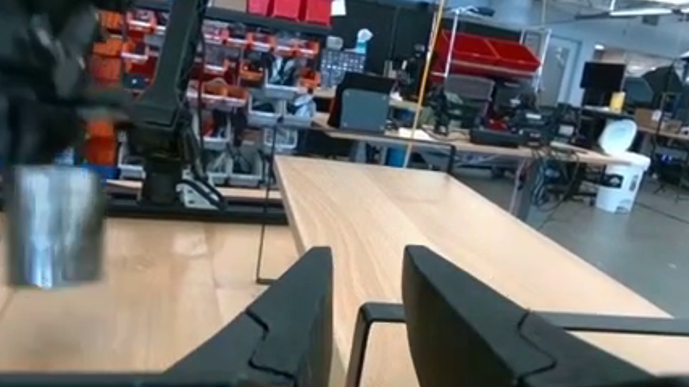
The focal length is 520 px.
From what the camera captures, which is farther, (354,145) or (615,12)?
(615,12)

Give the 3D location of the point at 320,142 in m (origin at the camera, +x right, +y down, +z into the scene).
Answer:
(-0.128, -0.261, 2.680)

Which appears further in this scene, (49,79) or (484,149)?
(484,149)

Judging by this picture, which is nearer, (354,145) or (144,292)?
(144,292)

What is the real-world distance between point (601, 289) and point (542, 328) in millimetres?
271

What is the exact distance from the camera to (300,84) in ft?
8.107

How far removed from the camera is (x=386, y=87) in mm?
2455

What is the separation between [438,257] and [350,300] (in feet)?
0.501

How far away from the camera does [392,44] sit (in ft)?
14.625

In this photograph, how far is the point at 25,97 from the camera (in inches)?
15.91

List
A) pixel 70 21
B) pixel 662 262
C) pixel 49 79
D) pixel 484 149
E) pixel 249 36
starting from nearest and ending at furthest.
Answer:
pixel 49 79
pixel 70 21
pixel 249 36
pixel 484 149
pixel 662 262

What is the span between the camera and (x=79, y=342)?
0.424 meters

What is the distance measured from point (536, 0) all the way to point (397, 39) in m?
1.325

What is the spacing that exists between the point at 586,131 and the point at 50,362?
4.420 meters

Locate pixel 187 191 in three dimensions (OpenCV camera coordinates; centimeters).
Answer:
(-23.2, -0.4, 76.2)

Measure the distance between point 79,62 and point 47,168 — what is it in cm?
9.8

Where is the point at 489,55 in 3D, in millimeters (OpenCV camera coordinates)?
(1113, -1065, 4067)

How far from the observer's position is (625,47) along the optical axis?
15.613 ft

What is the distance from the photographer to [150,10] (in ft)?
8.265

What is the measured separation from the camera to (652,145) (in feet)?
16.034

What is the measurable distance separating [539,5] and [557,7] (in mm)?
155

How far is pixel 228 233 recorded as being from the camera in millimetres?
718

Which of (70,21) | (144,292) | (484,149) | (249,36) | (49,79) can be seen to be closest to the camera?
(49,79)
